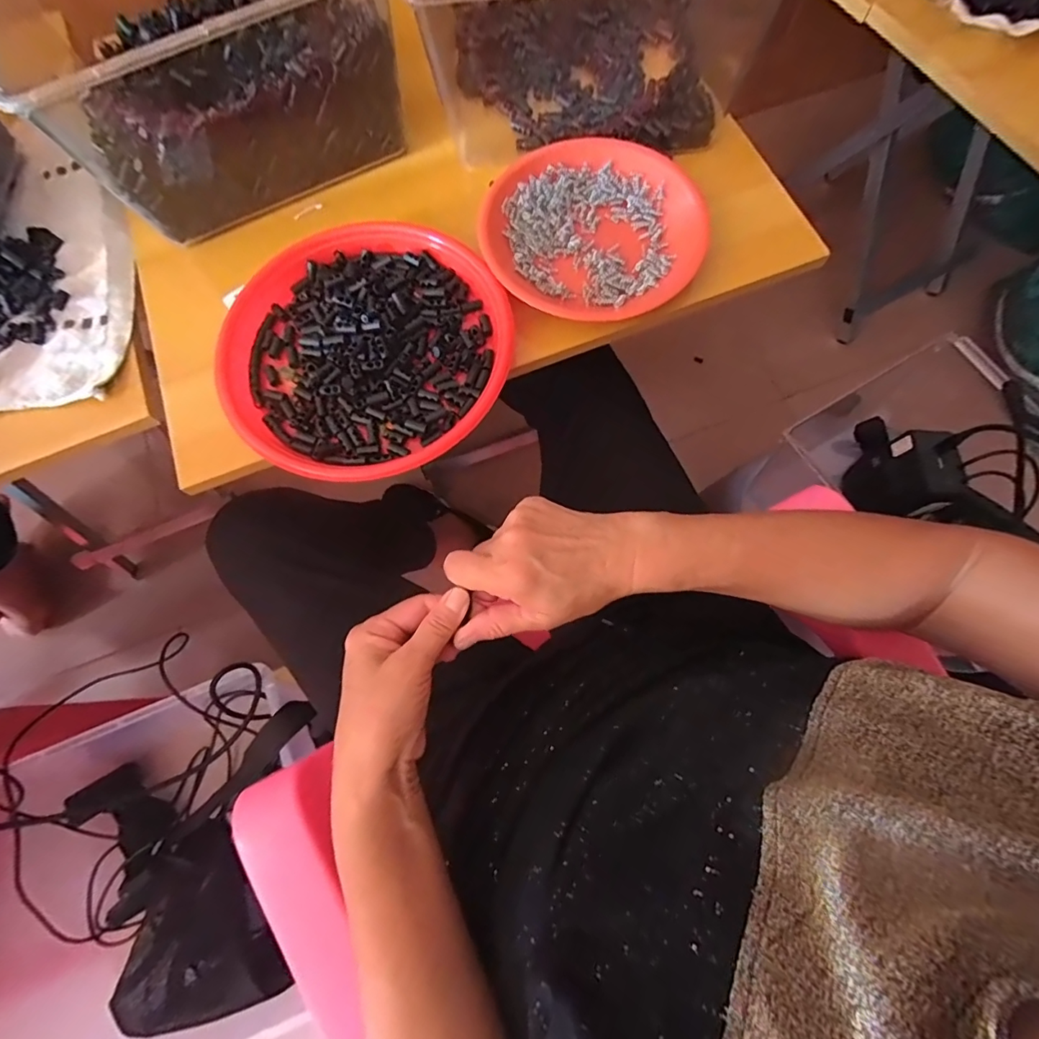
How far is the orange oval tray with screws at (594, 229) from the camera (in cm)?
45.0
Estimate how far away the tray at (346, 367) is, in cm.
41.2
